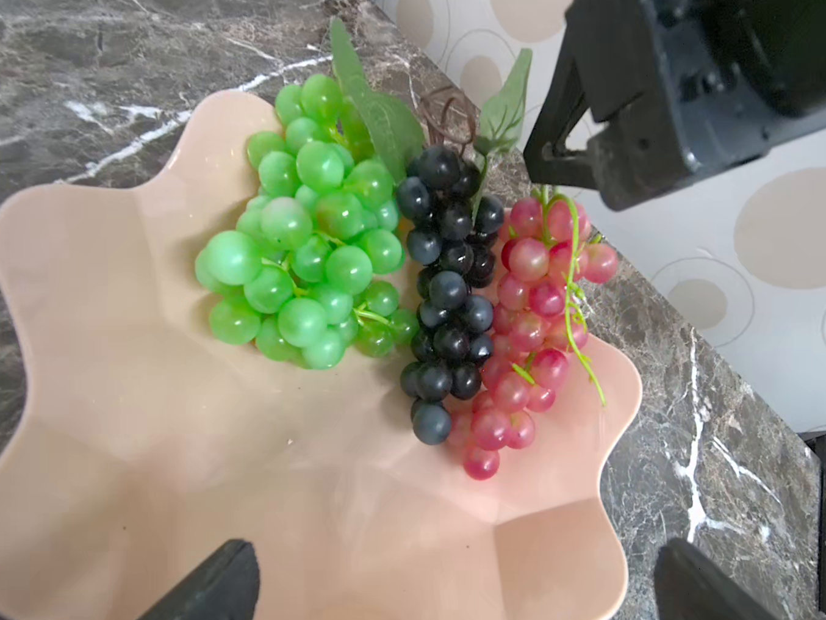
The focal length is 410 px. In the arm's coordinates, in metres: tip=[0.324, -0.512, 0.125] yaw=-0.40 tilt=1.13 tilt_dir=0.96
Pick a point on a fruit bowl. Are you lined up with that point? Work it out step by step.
Fruit bowl: pixel (159, 409)
Where the gripper would land, going straight down: (367, 594)
Error right in the image ≈ -0.084 m
Error up in the image ≈ 0.052 m
Image right, in the arm's axes = (cos(yaw), sin(yaw)) = (cos(-0.40), sin(-0.40)) = (0.921, -0.389)
Image up, in the arm's axes = (-sin(yaw), cos(yaw)) = (0.389, 0.921)
Move = error right × image right + error up × image up = -0.084 × (0.921, -0.389) + 0.052 × (0.389, 0.921) = (-0.057, 0.081) m
New position = tip + move = (0.324, -0.512) + (-0.057, 0.081) = (0.267, -0.431) m
Length of the move = √((-0.057)² + 0.081²) = 0.099 m
Lined up (within 0.02 m)? 0.099 ≥ 0.02, so no
